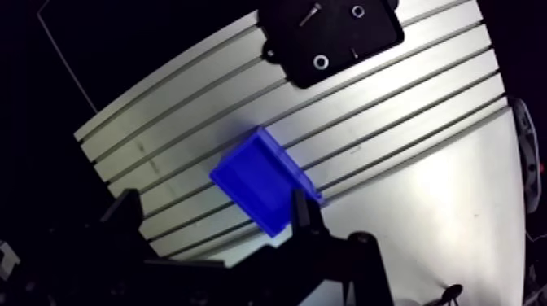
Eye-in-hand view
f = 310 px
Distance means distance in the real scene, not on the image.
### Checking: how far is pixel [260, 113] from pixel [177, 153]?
16.6 cm.

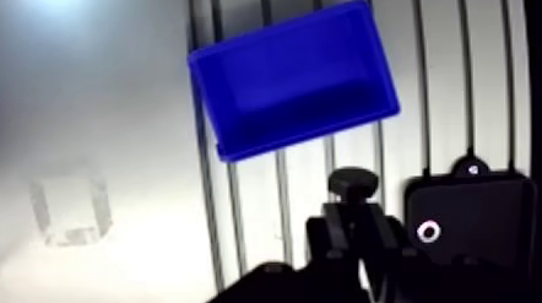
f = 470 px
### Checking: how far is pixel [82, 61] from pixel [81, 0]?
6.6 cm.

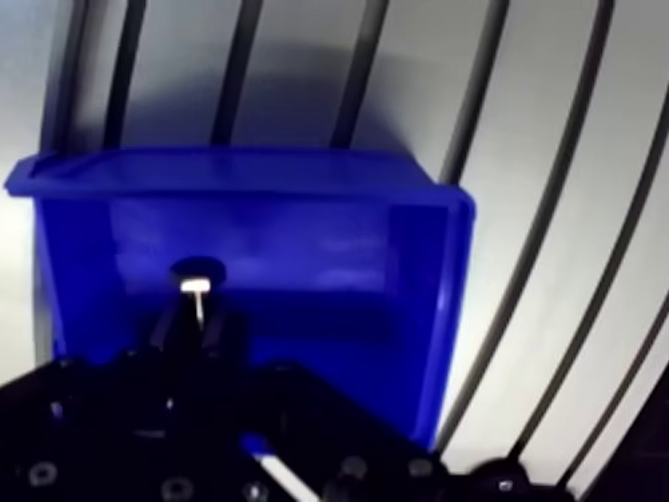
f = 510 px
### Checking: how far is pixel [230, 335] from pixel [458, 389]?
15.4 cm.

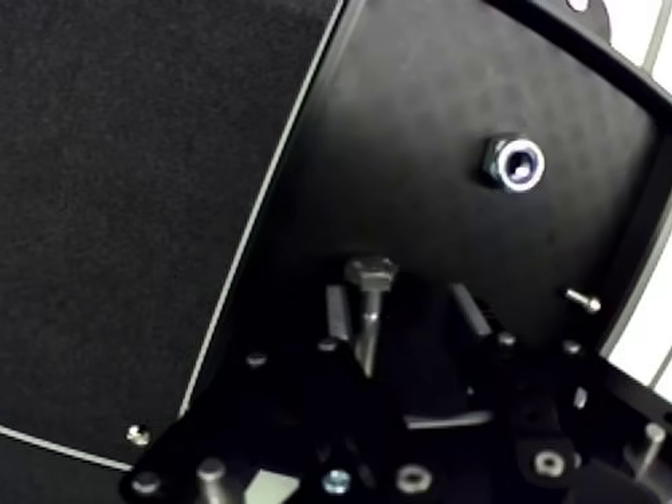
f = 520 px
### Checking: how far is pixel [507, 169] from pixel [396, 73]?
5.2 cm.

